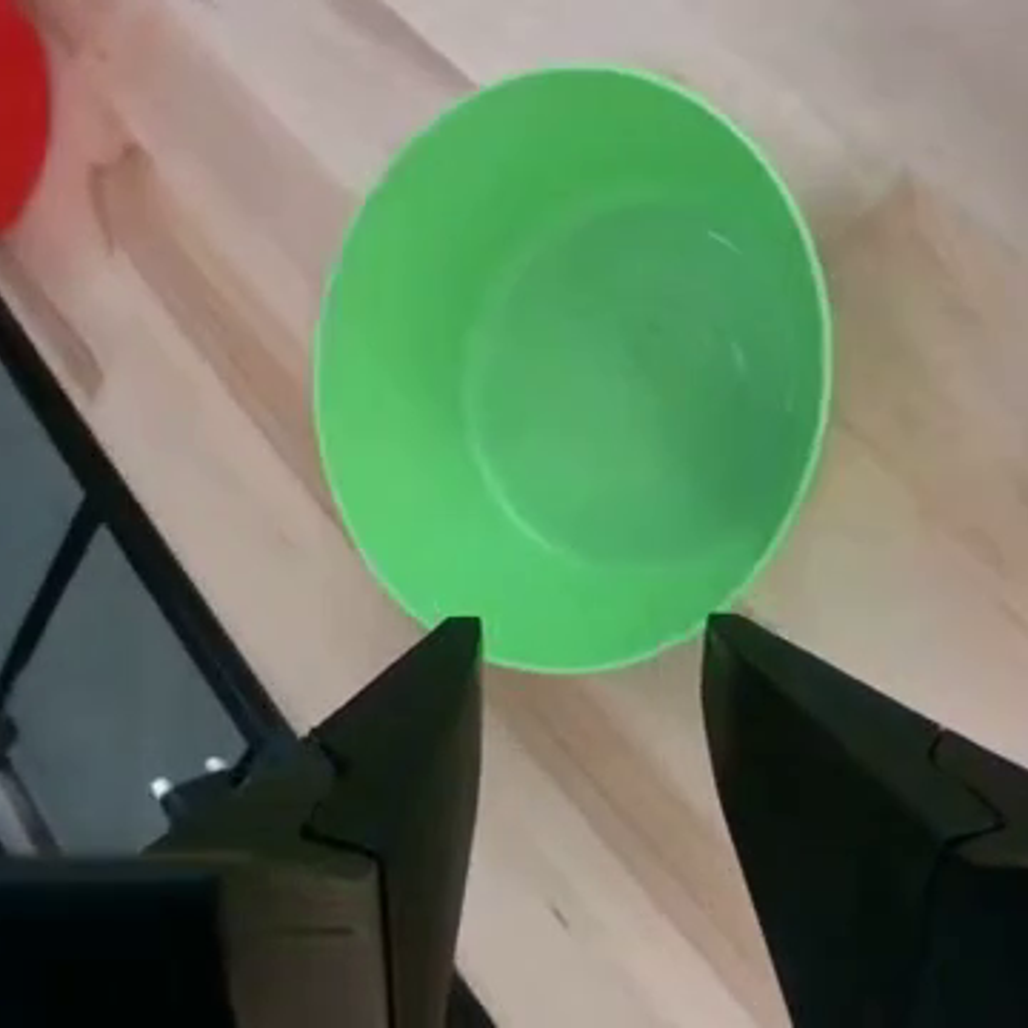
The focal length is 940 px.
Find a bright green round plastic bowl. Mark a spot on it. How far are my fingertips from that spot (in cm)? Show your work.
Where the fingertips would meet: pixel (611, 668), depth ≈ 10.9 cm
Bright green round plastic bowl: pixel (572, 338), depth ≈ 22.9 cm
Forward = object depth - fingertip depth = 22.9 - 10.9 = 12.0 cm
Right of the fingertips ≈ 0.2 cm
Down from the fingertips ≈ -6.0 cm
Straight-line distance = √(forward² + right² + down²) = √(12.0² + 0.2² + (-6.0)²) = 13.4 cm
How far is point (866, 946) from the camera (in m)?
0.07
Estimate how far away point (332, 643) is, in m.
0.28
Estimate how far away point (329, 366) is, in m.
0.22
